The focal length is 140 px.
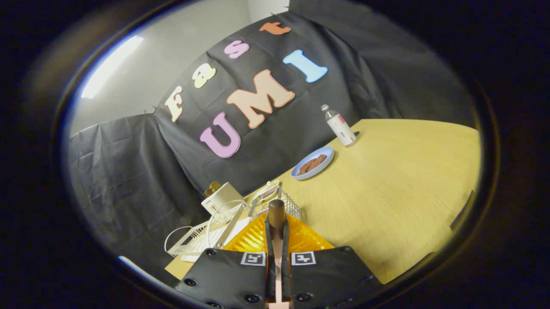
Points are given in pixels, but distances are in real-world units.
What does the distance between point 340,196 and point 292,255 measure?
0.253 metres

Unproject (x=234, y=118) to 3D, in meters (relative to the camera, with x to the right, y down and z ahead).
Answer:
(-0.289, -0.318, 0.864)

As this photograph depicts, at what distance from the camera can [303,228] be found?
0.108m

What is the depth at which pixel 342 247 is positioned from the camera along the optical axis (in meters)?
0.066

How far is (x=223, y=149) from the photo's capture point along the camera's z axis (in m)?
0.935

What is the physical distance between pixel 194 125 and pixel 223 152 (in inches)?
14.21

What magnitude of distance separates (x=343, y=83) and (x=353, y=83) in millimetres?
71

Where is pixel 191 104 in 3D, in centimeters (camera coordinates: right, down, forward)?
(-68.7, -51.0, 87.8)

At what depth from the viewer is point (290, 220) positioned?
123 millimetres

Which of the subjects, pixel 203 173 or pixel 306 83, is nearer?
pixel 306 83

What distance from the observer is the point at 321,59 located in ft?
2.006

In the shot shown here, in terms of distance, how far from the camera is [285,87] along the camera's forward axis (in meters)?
0.750

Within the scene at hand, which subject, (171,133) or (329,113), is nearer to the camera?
(329,113)

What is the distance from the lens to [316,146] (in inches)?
31.53

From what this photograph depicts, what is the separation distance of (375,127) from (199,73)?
1.303 metres

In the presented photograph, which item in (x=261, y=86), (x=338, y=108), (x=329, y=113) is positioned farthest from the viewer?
(x=261, y=86)

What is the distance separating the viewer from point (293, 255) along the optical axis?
0.215 ft

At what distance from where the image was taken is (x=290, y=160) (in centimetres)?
87.6

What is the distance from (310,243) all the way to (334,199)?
22.6cm

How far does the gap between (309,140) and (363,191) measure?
597 millimetres

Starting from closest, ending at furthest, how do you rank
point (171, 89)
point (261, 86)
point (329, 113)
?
1. point (329, 113)
2. point (261, 86)
3. point (171, 89)

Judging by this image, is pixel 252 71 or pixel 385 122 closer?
pixel 385 122

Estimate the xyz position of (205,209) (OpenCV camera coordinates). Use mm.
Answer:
(-555, 436, 916)
